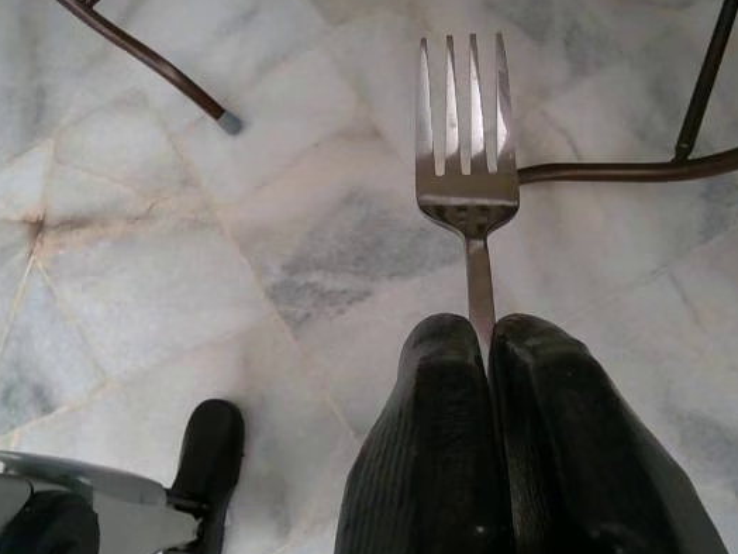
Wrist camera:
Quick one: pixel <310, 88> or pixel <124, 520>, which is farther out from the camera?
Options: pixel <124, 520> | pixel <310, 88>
pixel <310, 88>

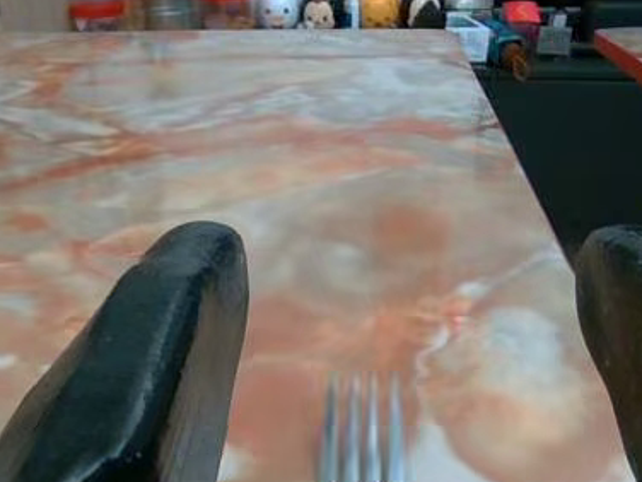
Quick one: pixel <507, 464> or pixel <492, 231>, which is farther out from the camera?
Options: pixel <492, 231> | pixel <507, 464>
pixel <492, 231>

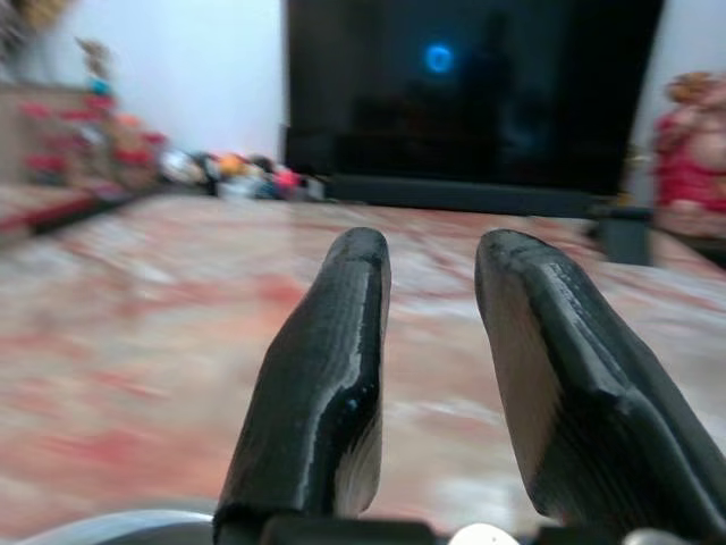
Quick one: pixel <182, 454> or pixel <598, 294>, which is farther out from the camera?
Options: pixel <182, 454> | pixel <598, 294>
pixel <182, 454>

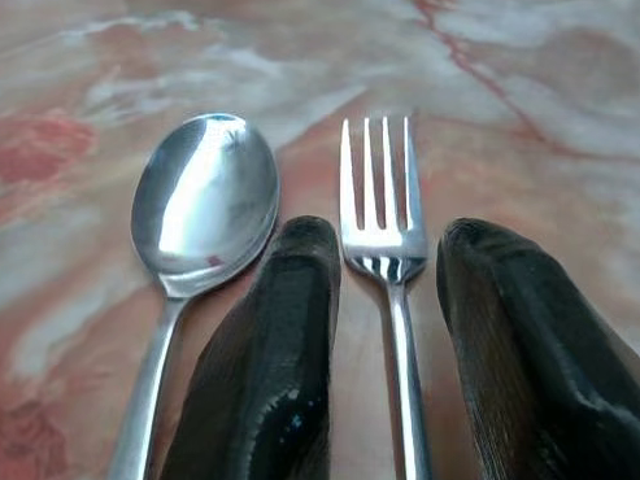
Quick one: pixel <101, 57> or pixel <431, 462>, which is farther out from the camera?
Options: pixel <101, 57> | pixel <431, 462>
pixel <101, 57>

